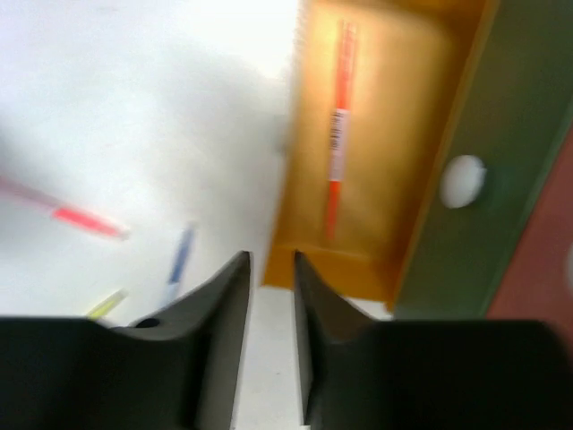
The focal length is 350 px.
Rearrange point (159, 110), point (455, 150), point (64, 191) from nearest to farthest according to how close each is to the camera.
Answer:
point (455, 150), point (159, 110), point (64, 191)

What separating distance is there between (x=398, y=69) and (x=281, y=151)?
0.096 m

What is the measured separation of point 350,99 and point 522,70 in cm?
12.4

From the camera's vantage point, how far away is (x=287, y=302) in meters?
0.298

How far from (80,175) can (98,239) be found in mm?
53

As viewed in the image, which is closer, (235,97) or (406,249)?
(235,97)

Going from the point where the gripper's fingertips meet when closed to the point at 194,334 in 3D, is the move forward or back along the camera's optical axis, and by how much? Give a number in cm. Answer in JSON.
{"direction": "back", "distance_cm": 8.5}

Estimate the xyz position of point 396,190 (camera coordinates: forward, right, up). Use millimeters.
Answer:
(259, 81, 22)

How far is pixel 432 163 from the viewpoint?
253mm

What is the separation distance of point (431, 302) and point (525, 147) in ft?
0.261

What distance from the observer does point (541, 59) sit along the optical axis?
0.119 m

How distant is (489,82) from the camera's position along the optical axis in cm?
14.9

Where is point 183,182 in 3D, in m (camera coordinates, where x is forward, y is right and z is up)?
(0.264, -0.078, 0.029)

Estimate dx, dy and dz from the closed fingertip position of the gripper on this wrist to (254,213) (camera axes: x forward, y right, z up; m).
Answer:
(0.122, -0.018, 0.022)

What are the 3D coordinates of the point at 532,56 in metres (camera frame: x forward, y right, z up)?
(0.124, 0.088, 0.059)

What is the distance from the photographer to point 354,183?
0.853 feet

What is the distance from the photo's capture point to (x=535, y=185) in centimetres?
11.0

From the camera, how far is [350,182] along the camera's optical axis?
26.0cm

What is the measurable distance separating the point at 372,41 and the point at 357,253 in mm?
151

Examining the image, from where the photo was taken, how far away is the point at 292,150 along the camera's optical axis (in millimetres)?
254

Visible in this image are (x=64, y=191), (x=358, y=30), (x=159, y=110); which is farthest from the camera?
(x=64, y=191)

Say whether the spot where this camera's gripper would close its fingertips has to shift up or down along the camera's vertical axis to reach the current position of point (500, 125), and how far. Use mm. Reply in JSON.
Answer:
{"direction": "up", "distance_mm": 53}

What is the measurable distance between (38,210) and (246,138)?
0.580ft

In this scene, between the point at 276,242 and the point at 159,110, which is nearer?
the point at 159,110

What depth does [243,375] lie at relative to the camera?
1.069 feet

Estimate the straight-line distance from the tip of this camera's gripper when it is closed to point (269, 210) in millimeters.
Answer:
123

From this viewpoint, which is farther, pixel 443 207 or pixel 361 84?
pixel 361 84
